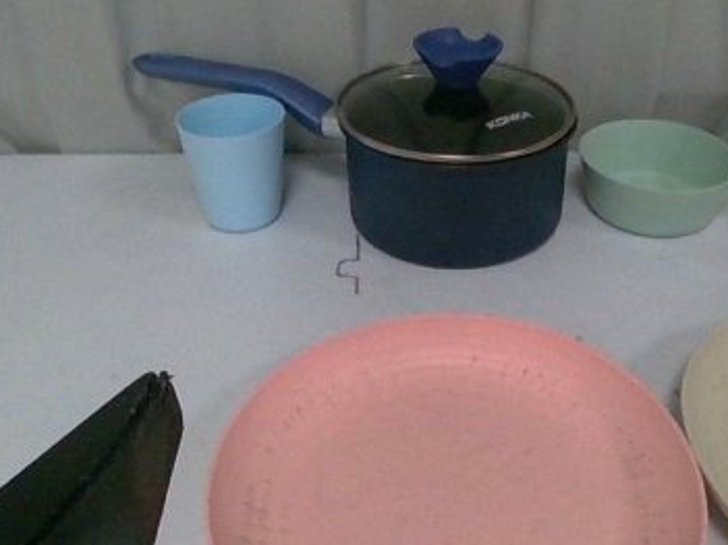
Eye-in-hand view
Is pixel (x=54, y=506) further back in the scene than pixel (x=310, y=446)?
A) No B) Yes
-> A
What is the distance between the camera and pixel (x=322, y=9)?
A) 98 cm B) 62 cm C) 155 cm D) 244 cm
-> B
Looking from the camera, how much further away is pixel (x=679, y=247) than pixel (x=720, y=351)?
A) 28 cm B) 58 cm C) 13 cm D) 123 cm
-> C
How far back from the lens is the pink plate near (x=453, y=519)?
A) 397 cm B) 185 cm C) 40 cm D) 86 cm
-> C
